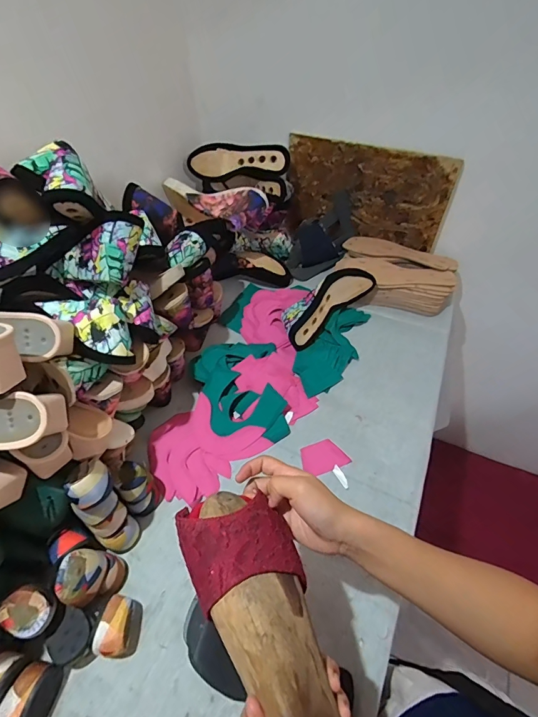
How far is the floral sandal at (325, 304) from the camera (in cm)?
79.8
